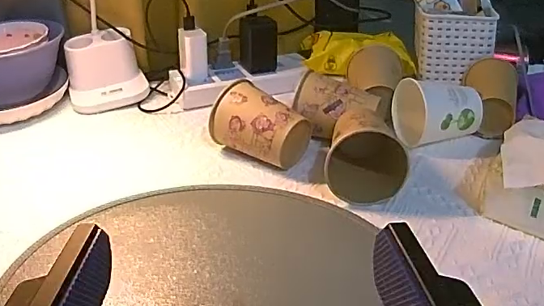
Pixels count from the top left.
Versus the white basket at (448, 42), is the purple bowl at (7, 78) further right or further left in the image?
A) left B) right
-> A
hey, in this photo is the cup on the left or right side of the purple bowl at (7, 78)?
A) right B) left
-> A
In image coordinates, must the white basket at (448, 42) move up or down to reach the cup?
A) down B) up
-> A
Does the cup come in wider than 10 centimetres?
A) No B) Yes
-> A
